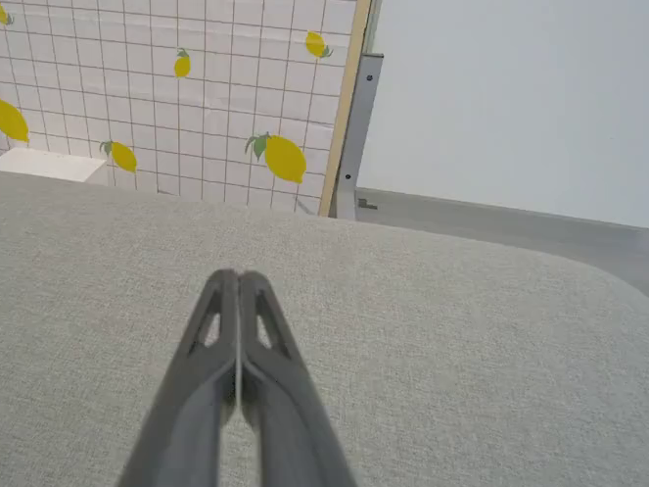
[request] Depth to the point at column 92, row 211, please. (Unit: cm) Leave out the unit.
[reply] 37.7
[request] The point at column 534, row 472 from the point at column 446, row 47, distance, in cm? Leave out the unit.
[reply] 78.9
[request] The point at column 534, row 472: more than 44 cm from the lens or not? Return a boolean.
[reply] False
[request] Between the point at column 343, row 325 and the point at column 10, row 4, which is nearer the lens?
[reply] point at column 343, row 325
